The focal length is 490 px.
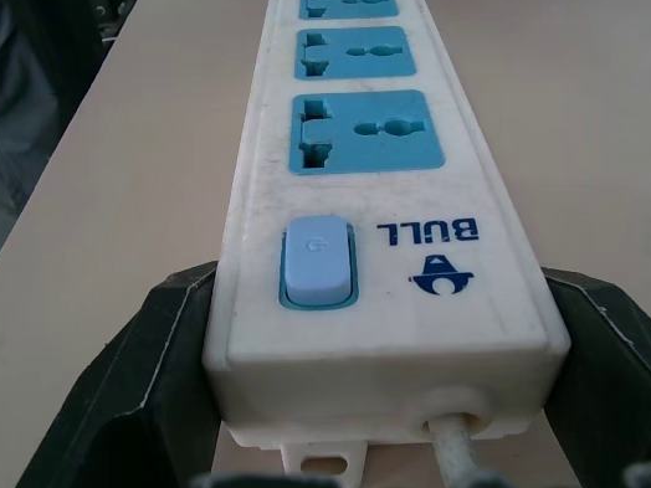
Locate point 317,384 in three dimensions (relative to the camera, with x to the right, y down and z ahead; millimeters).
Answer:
(-1, 21, 74)

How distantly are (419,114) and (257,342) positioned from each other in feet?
0.232

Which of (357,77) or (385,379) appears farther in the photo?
(357,77)

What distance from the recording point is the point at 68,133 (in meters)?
0.193

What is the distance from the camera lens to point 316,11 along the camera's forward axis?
16.5 centimetres

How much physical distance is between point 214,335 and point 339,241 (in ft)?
0.082

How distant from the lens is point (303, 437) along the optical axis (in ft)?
0.275

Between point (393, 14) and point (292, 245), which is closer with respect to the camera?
point (292, 245)

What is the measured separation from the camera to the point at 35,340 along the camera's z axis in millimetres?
126

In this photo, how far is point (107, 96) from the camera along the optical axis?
213 mm

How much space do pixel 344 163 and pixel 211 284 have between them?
3.8cm

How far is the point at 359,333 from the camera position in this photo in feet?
0.237

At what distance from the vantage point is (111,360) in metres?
0.065

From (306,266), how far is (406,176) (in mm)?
33

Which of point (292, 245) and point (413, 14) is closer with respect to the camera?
point (292, 245)

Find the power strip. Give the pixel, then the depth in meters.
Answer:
(359, 169), 0.102 meters

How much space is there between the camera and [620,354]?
2.52 inches

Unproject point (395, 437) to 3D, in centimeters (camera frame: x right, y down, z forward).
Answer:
(1.2, 3.3, 8.4)
